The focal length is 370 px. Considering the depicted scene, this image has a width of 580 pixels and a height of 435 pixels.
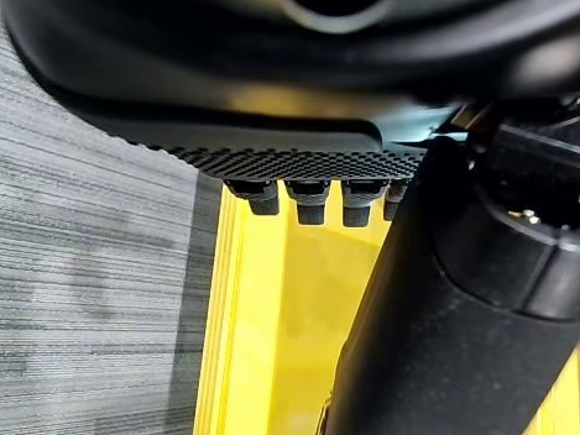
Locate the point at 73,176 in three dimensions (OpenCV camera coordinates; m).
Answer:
(-0.326, -0.060, 0.623)

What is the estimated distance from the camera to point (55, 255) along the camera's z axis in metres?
0.60

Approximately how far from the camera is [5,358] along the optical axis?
0.54 m

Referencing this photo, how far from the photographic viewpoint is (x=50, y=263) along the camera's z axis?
59.2 cm

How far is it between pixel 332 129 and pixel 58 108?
67.2cm

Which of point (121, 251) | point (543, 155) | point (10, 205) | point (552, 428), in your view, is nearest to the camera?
point (543, 155)

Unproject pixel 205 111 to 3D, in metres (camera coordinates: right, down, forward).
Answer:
(-0.014, -0.017, 0.067)

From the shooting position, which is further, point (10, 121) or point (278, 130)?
point (10, 121)

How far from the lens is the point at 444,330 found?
0.06 m

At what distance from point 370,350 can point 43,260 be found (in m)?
0.63

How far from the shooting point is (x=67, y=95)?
68 millimetres

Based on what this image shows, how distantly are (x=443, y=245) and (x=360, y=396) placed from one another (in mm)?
41

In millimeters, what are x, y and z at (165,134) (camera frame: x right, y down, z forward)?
(-23, -15, 75)

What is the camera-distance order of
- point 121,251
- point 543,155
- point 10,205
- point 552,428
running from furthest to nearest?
point 121,251
point 10,205
point 552,428
point 543,155

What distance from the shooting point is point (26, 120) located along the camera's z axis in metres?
0.60

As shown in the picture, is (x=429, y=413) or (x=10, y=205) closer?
(x=429, y=413)

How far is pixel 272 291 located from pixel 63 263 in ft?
1.03

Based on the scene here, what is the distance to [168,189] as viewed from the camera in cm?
71.3

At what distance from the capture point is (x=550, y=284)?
0.177 feet

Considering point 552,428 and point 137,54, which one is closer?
point 137,54

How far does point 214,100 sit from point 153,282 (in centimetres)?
66.9

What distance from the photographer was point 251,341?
21.13 inches

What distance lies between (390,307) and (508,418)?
0.03 meters
